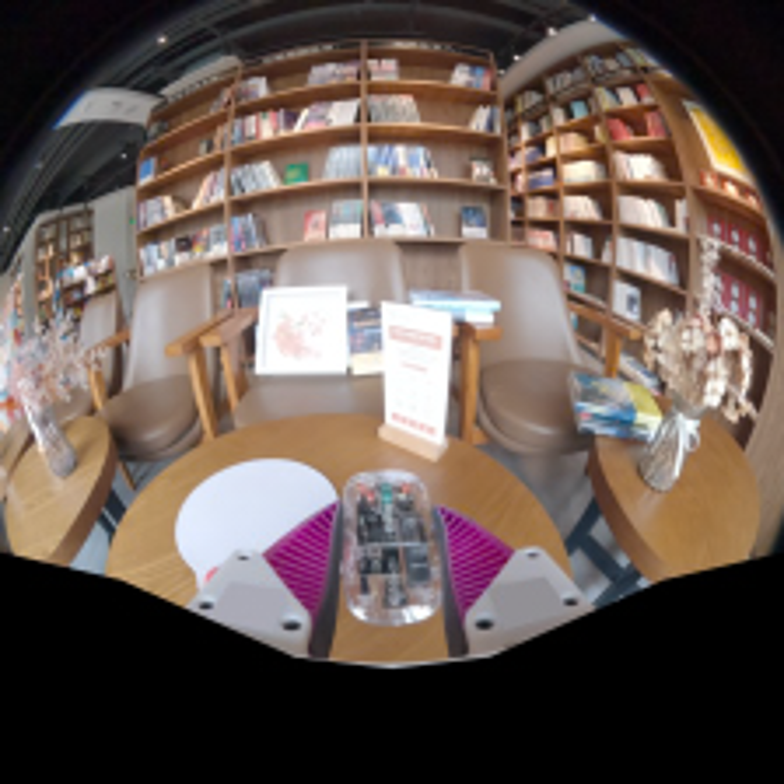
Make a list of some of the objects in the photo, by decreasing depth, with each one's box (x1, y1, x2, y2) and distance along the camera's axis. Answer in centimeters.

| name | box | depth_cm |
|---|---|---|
| book | [304, 210, 326, 242] | 180.5 |
| book | [612, 280, 640, 322] | 174.2 |
| book | [462, 206, 486, 238] | 172.6 |
| book | [284, 161, 308, 186] | 157.7 |
| brown leather chair | [203, 238, 406, 427] | 99.0 |
| white framed picture | [256, 287, 346, 374] | 95.4 |
| book | [346, 308, 385, 374] | 95.0 |
| brown leather chair | [458, 245, 637, 455] | 80.8 |
| book | [410, 290, 500, 312] | 76.5 |
| brown leather chair | [91, 266, 228, 462] | 73.4 |
| book | [570, 371, 662, 434] | 48.3 |
| white sign stand | [378, 304, 452, 462] | 40.6 |
| white round placemat | [175, 458, 336, 588] | 36.2 |

